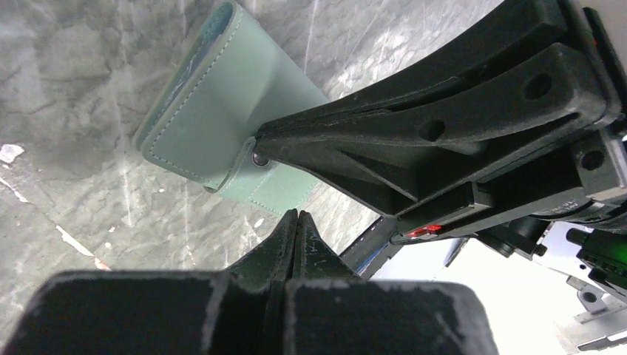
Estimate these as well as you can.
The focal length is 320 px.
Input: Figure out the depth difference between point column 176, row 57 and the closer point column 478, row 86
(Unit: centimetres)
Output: 2.9 centimeters
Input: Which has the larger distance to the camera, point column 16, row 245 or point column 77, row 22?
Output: Point column 16, row 245
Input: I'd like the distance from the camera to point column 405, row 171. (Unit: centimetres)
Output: 14.8 centimeters
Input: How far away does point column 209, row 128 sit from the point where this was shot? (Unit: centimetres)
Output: 13.6 centimeters
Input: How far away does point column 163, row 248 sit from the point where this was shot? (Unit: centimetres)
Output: 18.1 centimeters
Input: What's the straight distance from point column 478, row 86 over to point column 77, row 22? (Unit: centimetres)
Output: 13.9 centimeters
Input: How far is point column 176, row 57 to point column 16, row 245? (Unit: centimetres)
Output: 10.1 centimeters
